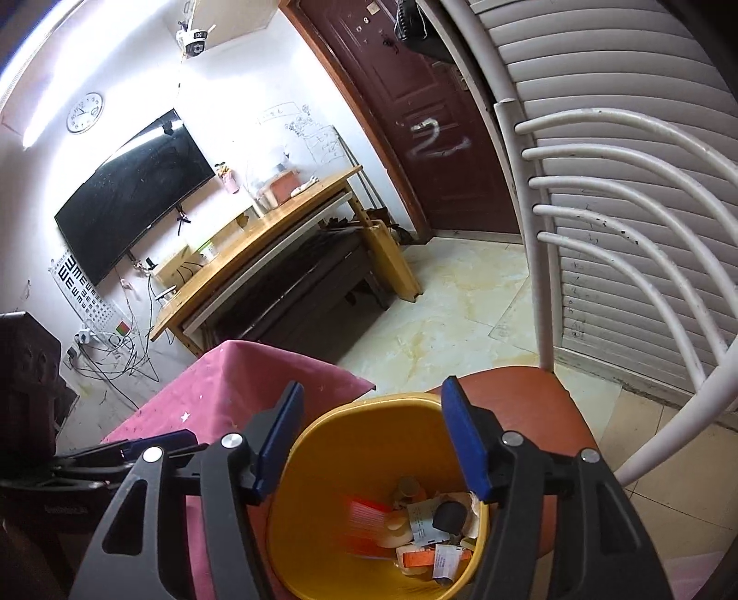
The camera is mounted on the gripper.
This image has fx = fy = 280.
Can you tell how far the spot at (157, 345) is from the camera in m? Return JSON. Answer: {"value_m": 1.49}
How far is the spot at (269, 105) from me, looking through this camera in m? Return JSON. Answer: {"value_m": 1.59}
For the spot at (266, 335) and the spot at (524, 378), how much farther from the camera is the first in m? Return JSON. Answer: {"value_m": 0.81}
What distance is the spot at (493, 451) from the camera at in m? Return JSON. Answer: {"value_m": 0.07}
What is the distance between the spot at (157, 345) and the spot at (493, 451), measured point to point in m? Return JSON. Answer: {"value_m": 2.05}
